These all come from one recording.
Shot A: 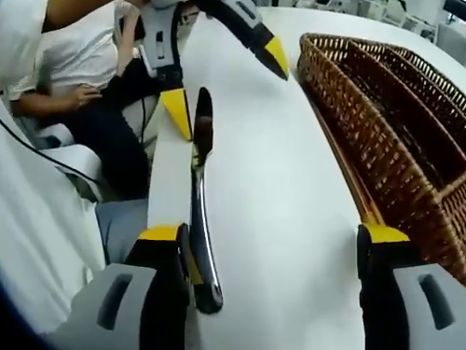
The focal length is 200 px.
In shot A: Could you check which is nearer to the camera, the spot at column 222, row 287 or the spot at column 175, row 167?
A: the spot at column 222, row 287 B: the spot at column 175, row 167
A
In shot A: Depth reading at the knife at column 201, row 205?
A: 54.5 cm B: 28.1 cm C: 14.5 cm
C
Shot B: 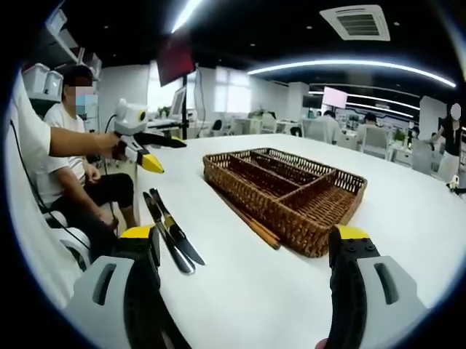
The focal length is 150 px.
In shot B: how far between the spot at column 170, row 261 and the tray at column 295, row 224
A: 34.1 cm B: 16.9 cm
B
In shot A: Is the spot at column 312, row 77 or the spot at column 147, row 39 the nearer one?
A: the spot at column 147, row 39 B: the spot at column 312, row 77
A
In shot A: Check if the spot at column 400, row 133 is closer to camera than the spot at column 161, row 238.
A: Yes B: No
B
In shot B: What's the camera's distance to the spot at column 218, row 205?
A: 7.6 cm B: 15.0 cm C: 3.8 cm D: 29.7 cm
D
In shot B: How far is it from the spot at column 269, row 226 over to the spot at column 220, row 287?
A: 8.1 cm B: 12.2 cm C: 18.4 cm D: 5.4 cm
B
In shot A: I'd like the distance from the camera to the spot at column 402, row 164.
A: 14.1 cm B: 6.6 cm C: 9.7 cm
C
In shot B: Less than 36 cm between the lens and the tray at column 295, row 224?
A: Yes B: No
A
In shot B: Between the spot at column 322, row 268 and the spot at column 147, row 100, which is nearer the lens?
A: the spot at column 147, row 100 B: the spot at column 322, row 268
B
